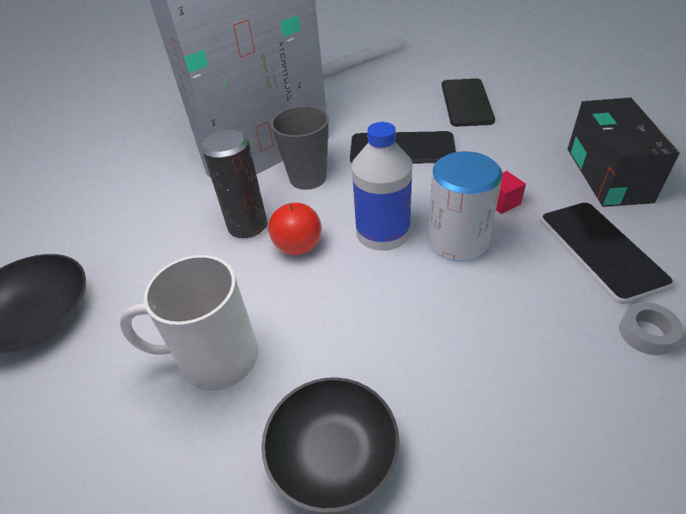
[request] the depth at the point at (93, 23)? (Unit: centimetres) Round it. Leave out the unit.
[reply] 123
[request] the depth at the mug at (206, 339)? (Unit: centimetres) Round it. Leave out the unit.
[reply] 44
[request] the depth at the bowl at (38, 299)? (Unit: centimetres) Round it. Leave out the unit.
[reply] 59
[request] the depth at the point at (616, 109)? (Unit: centimetres) Round it. Leave out the unit.
[reply] 66
[request] the depth at the point at (326, 26)? (Unit: centimetres) Round it. Leave out the unit.
[reply] 111
[request] the depth at the point at (357, 161)? (Unit: centimetres) Round it. Leave out the unit.
[reply] 55
[request] The point at (142, 420) — depth? (Unit: centimetres) Round it. Leave out the unit.
[reply] 48
[request] Estimate depth: the point at (54, 110). (Unit: centimetres) Round it. Leave out the unit.
[reply] 93
